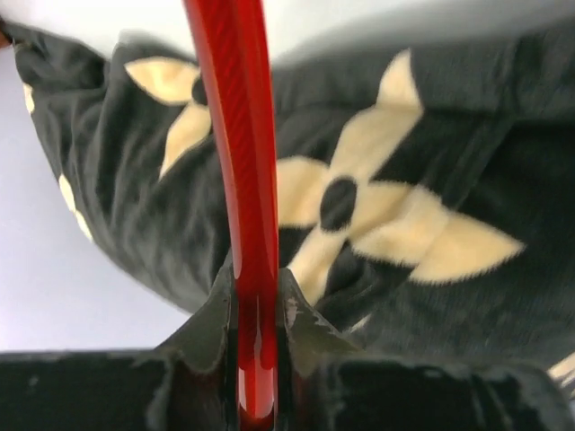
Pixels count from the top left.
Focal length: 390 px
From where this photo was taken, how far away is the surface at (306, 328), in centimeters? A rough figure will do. 8
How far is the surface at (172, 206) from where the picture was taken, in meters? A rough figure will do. 0.34
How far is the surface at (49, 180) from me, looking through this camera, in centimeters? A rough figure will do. 61
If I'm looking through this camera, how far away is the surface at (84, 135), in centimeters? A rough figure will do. 40
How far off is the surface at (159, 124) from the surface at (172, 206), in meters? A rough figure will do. 0.09
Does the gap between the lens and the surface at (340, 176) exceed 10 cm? yes
